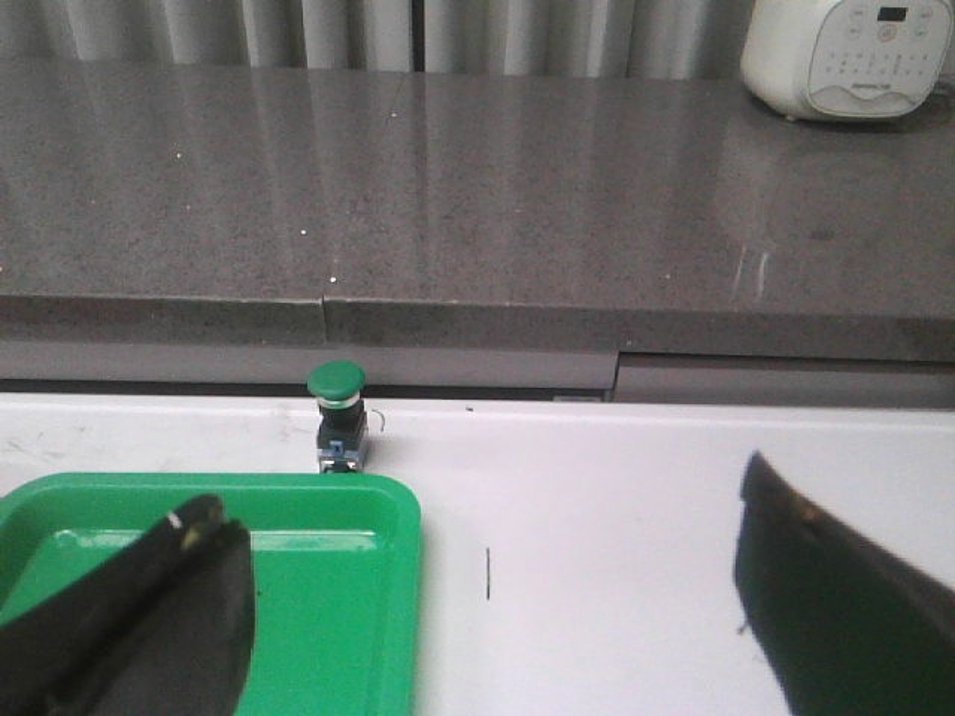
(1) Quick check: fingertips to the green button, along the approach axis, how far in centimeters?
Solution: 35.2 cm
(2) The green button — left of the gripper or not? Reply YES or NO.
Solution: YES
